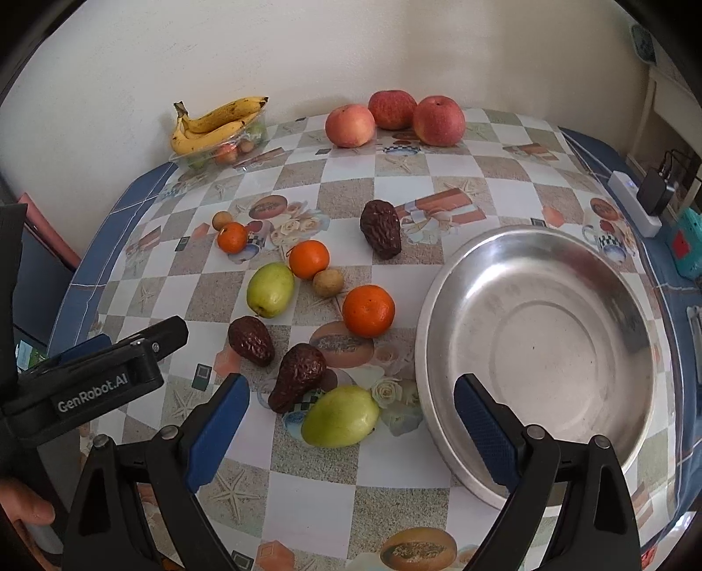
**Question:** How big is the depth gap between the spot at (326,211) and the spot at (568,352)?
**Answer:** About 121 millimetres.

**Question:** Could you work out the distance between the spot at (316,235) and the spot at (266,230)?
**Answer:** About 67 millimetres.

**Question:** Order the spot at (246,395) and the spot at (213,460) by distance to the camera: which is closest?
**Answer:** The spot at (213,460).

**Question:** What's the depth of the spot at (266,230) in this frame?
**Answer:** About 300 millimetres.

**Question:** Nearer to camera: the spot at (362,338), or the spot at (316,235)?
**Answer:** The spot at (362,338).

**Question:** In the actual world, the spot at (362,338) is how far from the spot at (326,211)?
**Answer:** About 157 millimetres.

